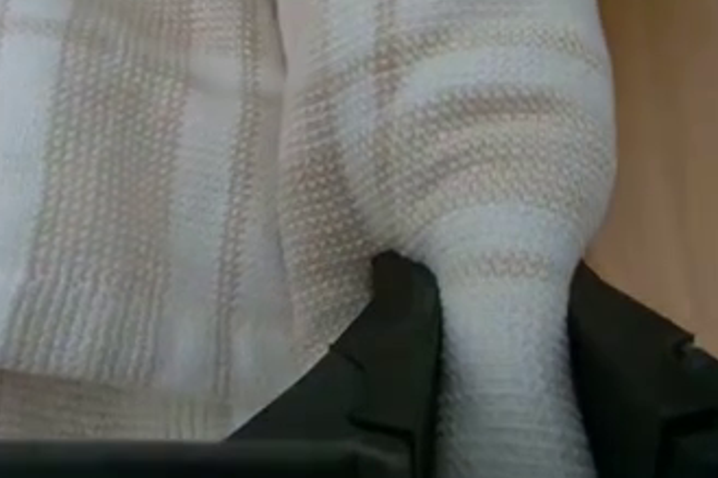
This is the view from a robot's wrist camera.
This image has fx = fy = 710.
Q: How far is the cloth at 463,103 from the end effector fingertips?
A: 0.032 metres.
